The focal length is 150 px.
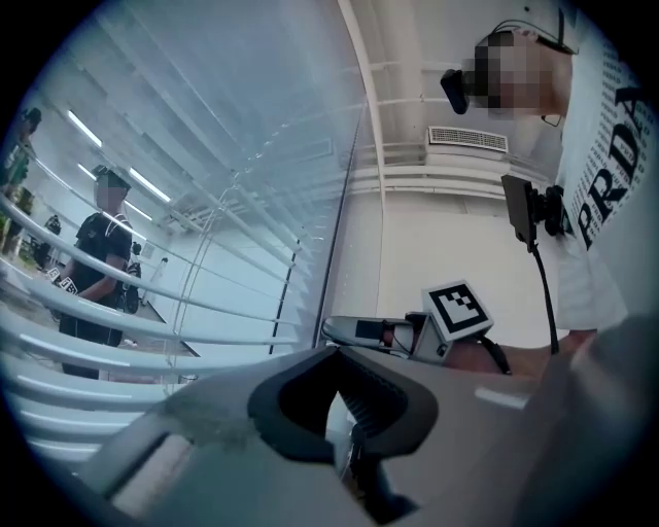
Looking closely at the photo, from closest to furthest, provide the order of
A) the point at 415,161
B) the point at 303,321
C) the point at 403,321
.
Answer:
the point at 403,321 < the point at 303,321 < the point at 415,161

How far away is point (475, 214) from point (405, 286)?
1.424 metres

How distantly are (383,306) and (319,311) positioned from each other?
1333 millimetres

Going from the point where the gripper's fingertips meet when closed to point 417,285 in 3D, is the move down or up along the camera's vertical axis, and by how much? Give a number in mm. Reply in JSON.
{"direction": "down", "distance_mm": 140}

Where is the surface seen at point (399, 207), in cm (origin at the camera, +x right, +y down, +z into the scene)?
(82.3, -73.5, 180.3)

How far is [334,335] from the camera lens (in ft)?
0.565

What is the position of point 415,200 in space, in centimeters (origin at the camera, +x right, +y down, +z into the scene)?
(106.5, -85.4, 179.9)

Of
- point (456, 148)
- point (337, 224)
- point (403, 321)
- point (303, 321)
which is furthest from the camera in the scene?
point (456, 148)

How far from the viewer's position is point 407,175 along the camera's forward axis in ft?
4.558

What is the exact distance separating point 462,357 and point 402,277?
1.458 metres

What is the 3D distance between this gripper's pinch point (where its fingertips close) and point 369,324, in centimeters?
5.7

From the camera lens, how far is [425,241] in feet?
5.056

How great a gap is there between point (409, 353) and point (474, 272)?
5.820ft

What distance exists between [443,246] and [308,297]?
5.811 ft

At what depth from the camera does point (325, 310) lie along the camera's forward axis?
0.208m

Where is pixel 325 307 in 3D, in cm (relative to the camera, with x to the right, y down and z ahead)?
(-1.0, 5.7, 20.8)

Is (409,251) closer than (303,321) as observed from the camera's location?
No

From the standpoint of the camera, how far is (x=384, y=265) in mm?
1552

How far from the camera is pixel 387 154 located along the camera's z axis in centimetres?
153.4

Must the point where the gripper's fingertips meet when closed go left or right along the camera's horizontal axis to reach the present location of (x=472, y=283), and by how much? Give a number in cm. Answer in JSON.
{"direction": "right", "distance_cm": 136.9}

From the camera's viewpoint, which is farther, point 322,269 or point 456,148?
point 456,148

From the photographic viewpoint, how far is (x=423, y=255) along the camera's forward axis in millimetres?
1486

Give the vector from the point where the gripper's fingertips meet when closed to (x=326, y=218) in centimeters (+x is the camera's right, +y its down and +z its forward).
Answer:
(-1.8, -12.9, 13.4)

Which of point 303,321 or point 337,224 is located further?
point 337,224

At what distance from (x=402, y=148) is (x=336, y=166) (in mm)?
1813

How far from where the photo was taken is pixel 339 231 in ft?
0.819

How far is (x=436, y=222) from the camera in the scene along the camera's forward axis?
1.602m
